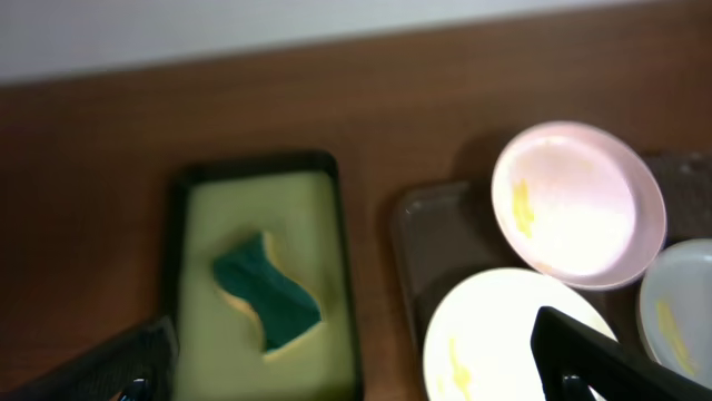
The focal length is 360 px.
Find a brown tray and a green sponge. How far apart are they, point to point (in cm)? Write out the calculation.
Brown tray: pixel (451, 244), depth ≈ 40.6 cm
Green sponge: pixel (258, 290), depth ≈ 35.7 cm
Difference across the image ≈ 20.7 cm
Depth difference = 40.6 - 35.7 = 4.9 cm
Total distance = sqrt(difference across the image^2 + depth difference^2) = sqrt(20.7^2 + 4.9^2) = 21.3 cm
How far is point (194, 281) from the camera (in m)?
0.39
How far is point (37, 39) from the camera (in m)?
0.48
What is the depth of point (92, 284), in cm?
39.4
